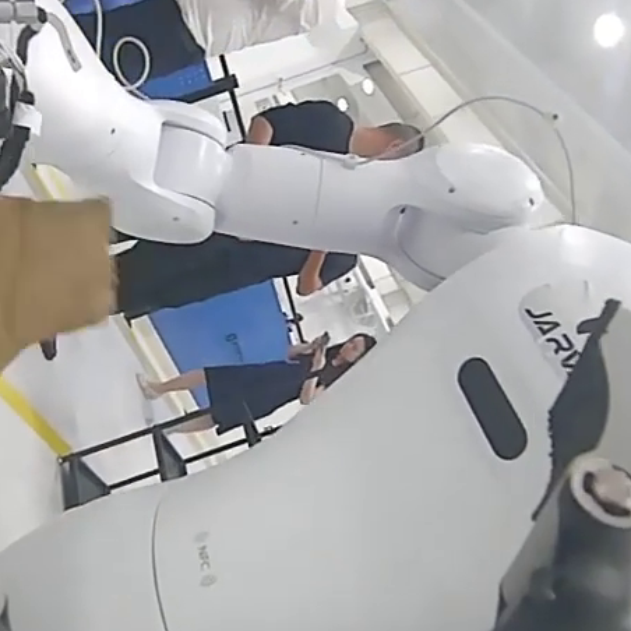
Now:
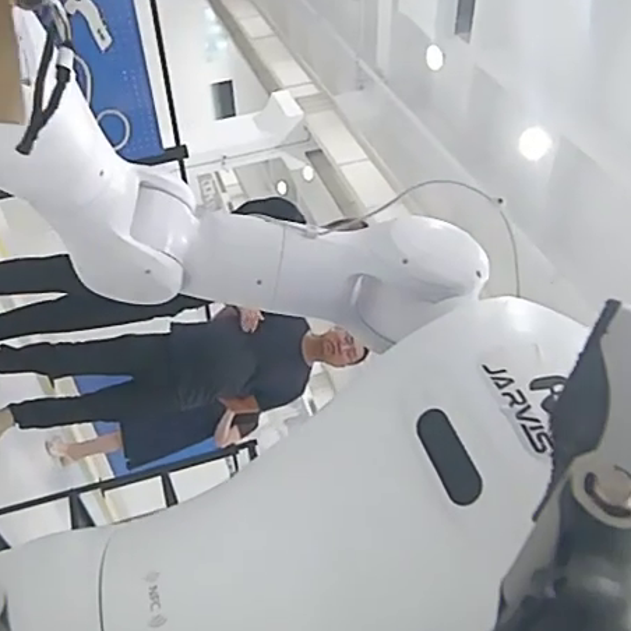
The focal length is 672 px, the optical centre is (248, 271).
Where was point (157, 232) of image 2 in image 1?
[184, 176]
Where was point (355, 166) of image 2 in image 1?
[417, 74]
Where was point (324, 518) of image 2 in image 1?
[366, 474]
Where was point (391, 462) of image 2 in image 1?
[431, 416]
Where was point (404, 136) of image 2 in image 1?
[465, 38]
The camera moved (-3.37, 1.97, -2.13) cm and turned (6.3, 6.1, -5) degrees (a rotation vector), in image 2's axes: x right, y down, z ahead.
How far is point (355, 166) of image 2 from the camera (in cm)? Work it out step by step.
In image 1: (417, 74)
Lens distortion: small
Corrected for the turn = (417, 74) rotated by (-6.3, -6.1, 5) degrees = (352, 167)
Disparity in x = 352 - 355 = -3 px, too small to triangulate
Depth ≈ 574.1 cm
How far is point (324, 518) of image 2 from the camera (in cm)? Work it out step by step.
In image 1: (366, 474)
Lens distortion: small
Corrected for the turn = (366, 474) rotated by (-6.3, -6.1, 5) degrees = (275, 562)
Disparity in x = 275 - 324 = -49 px
Pixels from centre = 275 - 248 = 27 px
Depth = (focal length · move right - pixels from centre · move ahead) / disparity = (672 · (-3.37) - 27 · (-2.13)) / (-49) = (-2264.64 - (-57.51)) / (-49) = -2207.13 / (-49) = 45.0 cm
